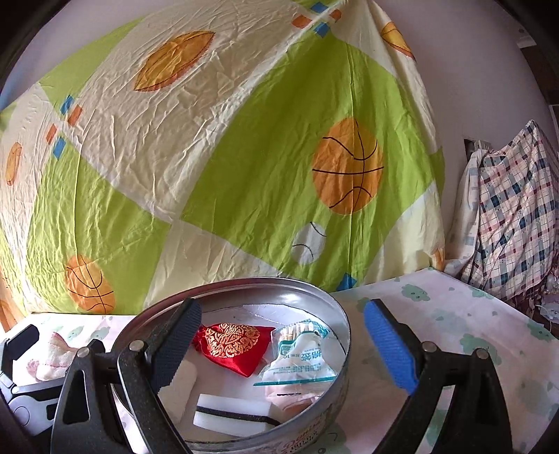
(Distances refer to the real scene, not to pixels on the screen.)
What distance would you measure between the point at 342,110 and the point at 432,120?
0.199 metres

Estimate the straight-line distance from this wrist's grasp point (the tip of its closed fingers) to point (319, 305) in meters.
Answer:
0.160

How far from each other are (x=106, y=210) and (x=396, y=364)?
41.1 cm

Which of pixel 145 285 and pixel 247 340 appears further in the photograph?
pixel 145 285

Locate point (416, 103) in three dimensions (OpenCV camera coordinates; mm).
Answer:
(265, -270, 297)

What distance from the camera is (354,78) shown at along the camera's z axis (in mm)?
292

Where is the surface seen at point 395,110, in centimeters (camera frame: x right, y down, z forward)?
(20.8, -23.8, 30.1)

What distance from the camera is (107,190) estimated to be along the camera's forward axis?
10.32 inches

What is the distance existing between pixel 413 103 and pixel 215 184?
1.319 feet

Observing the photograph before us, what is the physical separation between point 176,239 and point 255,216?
137mm

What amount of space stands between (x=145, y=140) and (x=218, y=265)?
0.245 m

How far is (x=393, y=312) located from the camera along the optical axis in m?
0.280

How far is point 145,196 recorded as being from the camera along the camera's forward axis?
0.283 meters

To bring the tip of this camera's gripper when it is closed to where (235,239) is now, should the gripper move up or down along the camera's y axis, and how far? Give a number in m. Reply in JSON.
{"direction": "up", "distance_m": 0.038}

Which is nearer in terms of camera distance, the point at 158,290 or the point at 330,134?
the point at 330,134

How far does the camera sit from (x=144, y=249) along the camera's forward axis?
0.308 m

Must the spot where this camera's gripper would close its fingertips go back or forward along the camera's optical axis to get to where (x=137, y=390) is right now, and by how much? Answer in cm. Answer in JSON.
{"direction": "back", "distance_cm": 8.4}

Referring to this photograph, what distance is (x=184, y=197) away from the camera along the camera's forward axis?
298 mm

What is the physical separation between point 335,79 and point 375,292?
1.279 feet

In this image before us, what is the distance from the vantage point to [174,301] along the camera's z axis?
0.289 metres

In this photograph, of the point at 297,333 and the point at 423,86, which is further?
the point at 423,86

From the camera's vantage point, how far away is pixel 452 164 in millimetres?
373

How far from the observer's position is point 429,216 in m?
0.325

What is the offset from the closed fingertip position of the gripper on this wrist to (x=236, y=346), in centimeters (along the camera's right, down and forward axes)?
(-5.2, 8.2, 8.5)

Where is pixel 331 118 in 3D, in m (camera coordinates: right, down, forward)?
(0.082, -0.204, 0.312)
